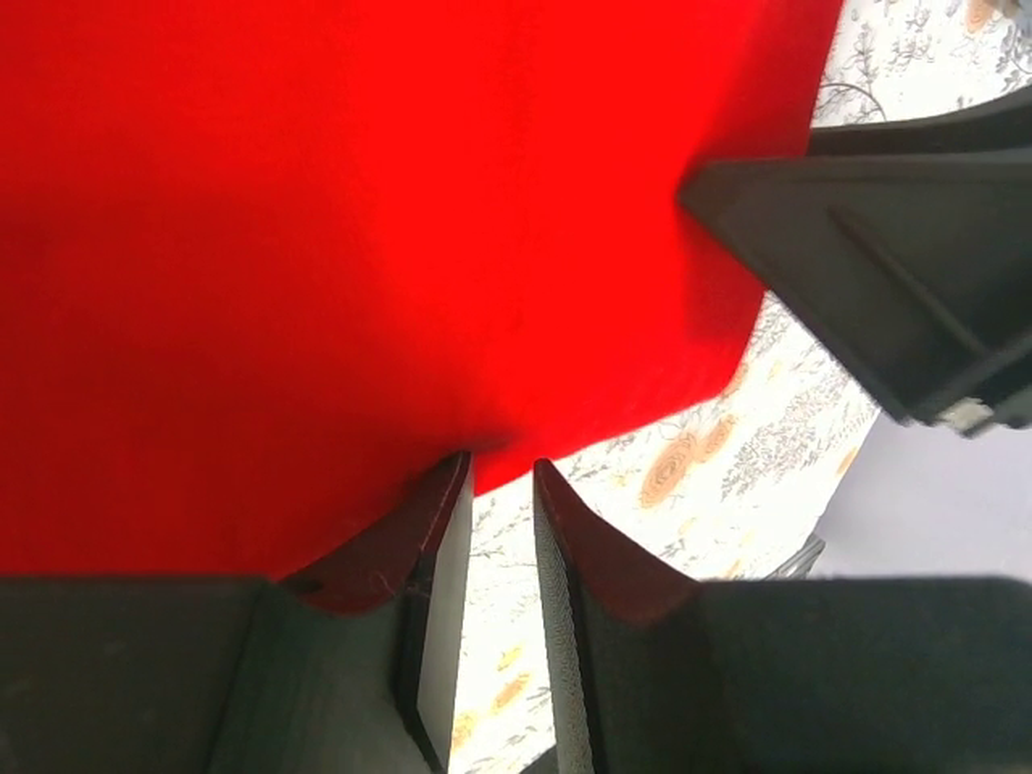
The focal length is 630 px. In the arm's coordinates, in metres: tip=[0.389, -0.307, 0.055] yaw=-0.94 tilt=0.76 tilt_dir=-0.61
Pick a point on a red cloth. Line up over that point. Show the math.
Red cloth: at (328, 245)
Spot straight below the gripper: (458, 438)
Offset right in the image ≈ -0.022 m
Offset up in the image ≈ 0.055 m
Image right, in the arm's axes = (cos(yaw), sin(yaw)) = (cos(-0.94), sin(-0.94)) = (0.590, -0.808)
Image up, in the arm's axes = (-sin(yaw), cos(yaw)) = (0.808, 0.590)
Move = offset right × image right + offset up × image up = -0.022 × (0.590, -0.808) + 0.055 × (0.808, 0.590) = (0.031, 0.050) m
Goal = tip + move = (0.389, -0.307) + (0.031, 0.050) = (0.420, -0.257) m
Length of the move = √(0.031² + 0.050²) = 0.059 m
Lined up to begin with (within 0.02 m)? 0.059 ≥ 0.02, so no
